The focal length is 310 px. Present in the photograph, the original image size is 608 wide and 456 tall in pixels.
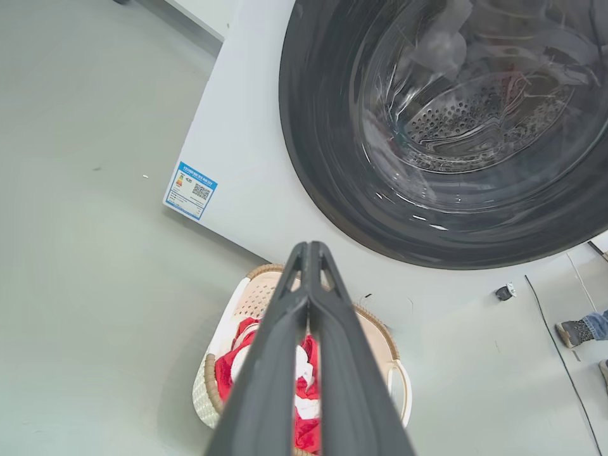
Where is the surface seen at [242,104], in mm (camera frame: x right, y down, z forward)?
(-84, -168, 423)

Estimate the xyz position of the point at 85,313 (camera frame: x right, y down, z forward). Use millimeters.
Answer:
(-308, 121, 418)

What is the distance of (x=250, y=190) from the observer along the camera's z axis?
20.04 inches

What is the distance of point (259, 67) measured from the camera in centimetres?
39.0

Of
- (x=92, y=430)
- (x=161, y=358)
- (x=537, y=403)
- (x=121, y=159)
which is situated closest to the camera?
(x=92, y=430)

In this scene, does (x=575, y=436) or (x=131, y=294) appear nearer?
(x=131, y=294)

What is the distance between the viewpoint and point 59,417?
0.331 m

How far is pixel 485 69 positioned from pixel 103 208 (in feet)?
2.029

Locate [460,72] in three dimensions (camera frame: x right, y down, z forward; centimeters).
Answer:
(20.4, -20.3, 40.0)

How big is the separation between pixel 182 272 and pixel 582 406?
1.526 m

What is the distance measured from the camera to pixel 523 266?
0.515 metres

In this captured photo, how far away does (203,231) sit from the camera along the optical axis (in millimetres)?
618

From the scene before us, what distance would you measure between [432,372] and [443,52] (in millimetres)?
709

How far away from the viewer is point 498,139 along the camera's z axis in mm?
443

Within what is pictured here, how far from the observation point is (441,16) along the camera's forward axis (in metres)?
0.347

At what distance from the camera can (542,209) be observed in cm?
43.7

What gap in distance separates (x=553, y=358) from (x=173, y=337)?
1.460 m

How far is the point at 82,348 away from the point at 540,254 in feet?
2.217

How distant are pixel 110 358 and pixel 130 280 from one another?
0.122 m

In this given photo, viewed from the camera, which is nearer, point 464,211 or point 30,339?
point 30,339

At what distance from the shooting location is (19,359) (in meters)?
0.344

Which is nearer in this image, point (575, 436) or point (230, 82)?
point (230, 82)

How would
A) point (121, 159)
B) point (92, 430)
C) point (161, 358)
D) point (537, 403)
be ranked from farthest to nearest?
point (537, 403) → point (121, 159) → point (161, 358) → point (92, 430)
